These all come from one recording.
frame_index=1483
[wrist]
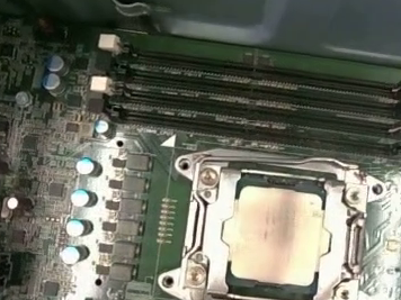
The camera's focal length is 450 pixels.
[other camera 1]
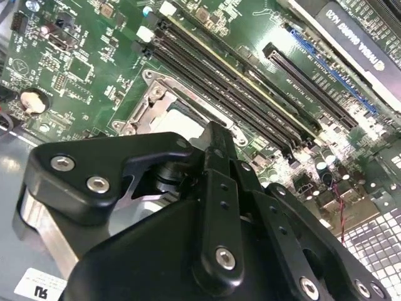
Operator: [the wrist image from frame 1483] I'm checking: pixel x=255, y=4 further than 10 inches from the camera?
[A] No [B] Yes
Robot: A
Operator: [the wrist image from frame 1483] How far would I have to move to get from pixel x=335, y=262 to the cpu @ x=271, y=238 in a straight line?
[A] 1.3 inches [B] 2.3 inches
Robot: A
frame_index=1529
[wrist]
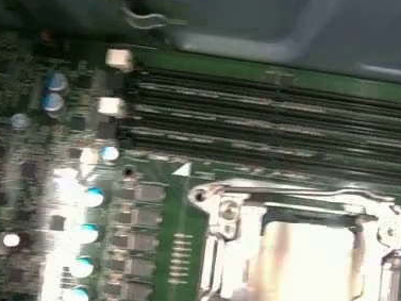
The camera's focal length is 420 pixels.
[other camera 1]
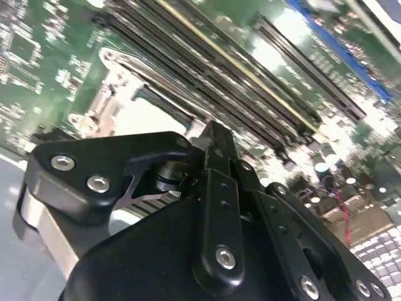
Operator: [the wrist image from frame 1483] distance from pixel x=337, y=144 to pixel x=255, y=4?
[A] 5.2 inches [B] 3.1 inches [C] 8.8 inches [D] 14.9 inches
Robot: B
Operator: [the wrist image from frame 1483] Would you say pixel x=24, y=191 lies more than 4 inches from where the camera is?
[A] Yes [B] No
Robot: A
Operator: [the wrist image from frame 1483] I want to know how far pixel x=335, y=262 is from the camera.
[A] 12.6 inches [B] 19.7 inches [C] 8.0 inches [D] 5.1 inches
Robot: C
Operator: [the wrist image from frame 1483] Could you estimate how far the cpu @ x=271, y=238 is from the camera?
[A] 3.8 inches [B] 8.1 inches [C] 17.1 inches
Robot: B
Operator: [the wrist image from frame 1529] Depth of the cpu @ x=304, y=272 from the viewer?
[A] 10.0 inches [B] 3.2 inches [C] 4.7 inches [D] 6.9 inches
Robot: D
